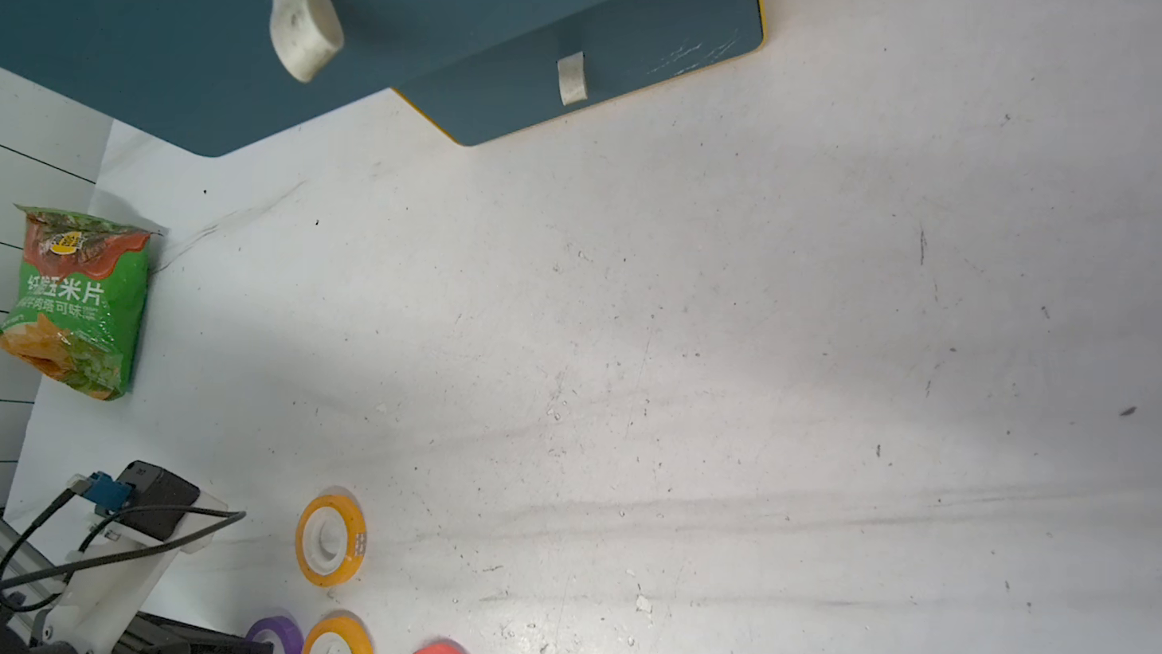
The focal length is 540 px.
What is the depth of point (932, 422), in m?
0.227
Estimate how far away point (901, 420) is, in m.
0.232
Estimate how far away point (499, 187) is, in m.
0.331
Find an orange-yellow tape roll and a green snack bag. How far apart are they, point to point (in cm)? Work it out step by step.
Orange-yellow tape roll: pixel (334, 535), depth: about 35.0 cm
Green snack bag: pixel (68, 327), depth: about 43.9 cm
Gap in the image plane: about 30.1 cm
Depth gap = 43.9 - 35.0 = 8.9 cm
Total distance = sqrt(gap in the image plane^2 + depth gap^2) = sqrt(30.1^2 + 8.9^2) = 31.4 cm
